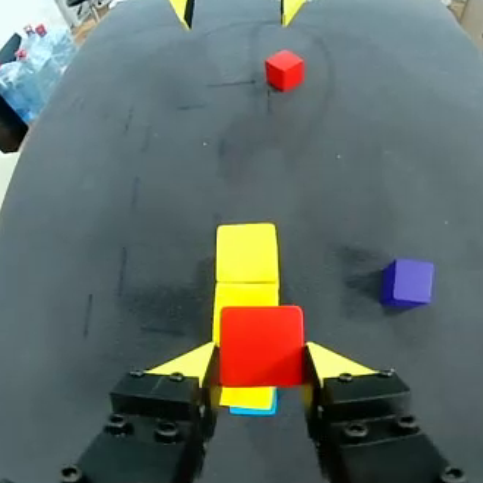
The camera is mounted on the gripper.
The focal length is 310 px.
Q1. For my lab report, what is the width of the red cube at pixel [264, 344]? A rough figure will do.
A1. 3 cm

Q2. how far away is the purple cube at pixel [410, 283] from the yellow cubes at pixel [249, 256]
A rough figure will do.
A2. 12 cm

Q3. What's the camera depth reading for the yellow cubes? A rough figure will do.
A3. 15 cm

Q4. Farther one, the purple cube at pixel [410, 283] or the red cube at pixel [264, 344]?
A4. the purple cube

